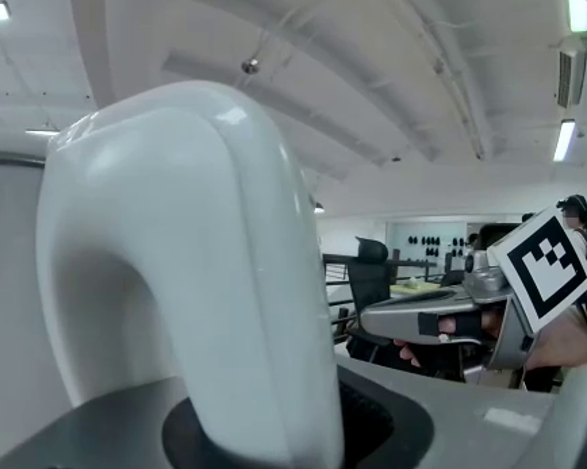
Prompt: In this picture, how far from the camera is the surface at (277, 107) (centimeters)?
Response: 344.3 centimeters from the camera.

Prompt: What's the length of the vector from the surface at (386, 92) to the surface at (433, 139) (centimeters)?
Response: Close to 170.6 centimeters.

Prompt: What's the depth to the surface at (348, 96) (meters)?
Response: 3.129 meters from the camera.

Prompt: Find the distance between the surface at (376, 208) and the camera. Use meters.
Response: It's roughly 5.029 meters from the lens.

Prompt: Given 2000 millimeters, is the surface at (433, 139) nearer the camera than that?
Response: Nope

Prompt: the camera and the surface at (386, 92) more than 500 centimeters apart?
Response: Nope

